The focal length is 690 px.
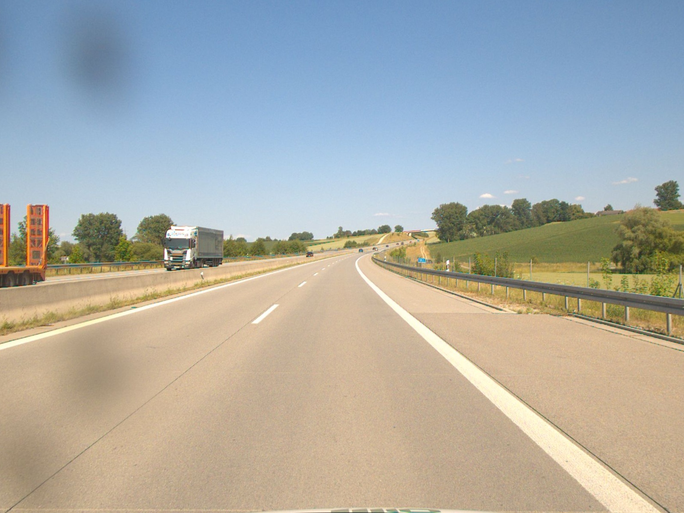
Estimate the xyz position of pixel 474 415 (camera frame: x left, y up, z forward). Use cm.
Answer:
(-130, -149, 680)

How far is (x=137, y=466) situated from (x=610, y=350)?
8.91 metres

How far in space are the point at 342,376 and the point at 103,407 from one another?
3.11 meters

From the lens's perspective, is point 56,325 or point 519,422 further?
point 56,325

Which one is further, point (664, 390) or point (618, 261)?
point (618, 261)

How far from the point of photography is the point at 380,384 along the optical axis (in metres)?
8.52

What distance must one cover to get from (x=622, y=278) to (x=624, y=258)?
339cm

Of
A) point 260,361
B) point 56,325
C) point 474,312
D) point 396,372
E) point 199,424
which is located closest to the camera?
point 199,424

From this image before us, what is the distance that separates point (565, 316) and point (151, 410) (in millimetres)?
13904

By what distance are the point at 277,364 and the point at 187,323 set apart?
21.1ft

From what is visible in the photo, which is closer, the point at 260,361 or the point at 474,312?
the point at 260,361

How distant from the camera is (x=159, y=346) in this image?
11654 millimetres

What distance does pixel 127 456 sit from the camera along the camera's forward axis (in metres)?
5.37

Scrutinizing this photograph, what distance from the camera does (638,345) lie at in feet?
40.3

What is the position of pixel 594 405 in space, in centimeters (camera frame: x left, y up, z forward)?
(-270, -151, 734)

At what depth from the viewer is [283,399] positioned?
7.50 meters

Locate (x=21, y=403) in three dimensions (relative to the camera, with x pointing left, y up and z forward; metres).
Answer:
(3.32, -1.45, 7.19)

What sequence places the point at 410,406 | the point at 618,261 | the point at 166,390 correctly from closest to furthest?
the point at 410,406 → the point at 166,390 → the point at 618,261

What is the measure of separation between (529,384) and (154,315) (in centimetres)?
1161

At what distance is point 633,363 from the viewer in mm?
10167

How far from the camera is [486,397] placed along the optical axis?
763 cm

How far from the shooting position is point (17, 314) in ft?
46.9

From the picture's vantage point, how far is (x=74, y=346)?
11.6m
